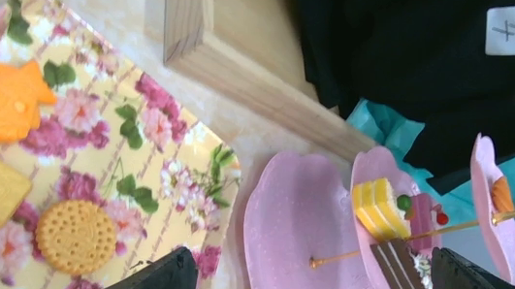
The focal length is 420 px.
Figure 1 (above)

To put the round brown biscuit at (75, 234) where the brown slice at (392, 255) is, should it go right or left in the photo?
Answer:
right
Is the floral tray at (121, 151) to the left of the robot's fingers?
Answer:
yep
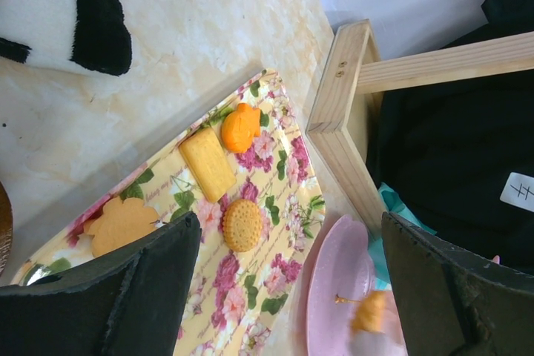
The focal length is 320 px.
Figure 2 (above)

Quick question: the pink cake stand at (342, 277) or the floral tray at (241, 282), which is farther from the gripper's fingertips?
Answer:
pink cake stand
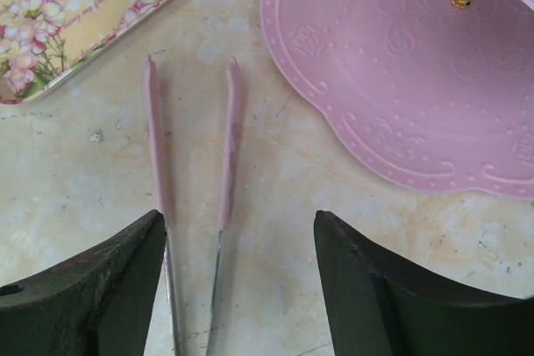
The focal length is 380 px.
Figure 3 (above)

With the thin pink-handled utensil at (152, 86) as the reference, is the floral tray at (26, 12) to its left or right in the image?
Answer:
left
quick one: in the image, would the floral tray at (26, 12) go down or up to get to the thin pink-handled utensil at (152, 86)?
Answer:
down
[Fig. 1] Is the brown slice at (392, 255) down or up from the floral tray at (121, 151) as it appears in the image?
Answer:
down
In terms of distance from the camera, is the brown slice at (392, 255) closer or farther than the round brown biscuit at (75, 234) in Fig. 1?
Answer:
farther
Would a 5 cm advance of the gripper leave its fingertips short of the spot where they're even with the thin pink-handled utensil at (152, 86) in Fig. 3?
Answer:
yep
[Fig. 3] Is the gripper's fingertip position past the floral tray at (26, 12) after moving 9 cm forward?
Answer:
nope
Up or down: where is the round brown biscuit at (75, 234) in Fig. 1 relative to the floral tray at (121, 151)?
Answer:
down
